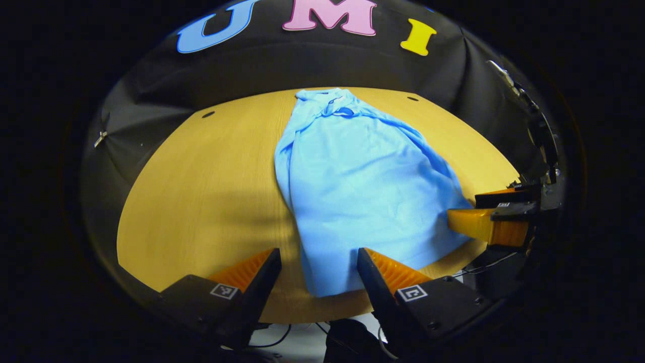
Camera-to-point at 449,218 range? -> roughly 146 mm
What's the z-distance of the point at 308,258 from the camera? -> roughly 132 mm
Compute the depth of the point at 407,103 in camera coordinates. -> roughly 460 mm
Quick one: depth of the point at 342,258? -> roughly 133 mm
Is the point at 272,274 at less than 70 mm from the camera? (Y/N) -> N
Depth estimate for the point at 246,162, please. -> roughly 233 mm
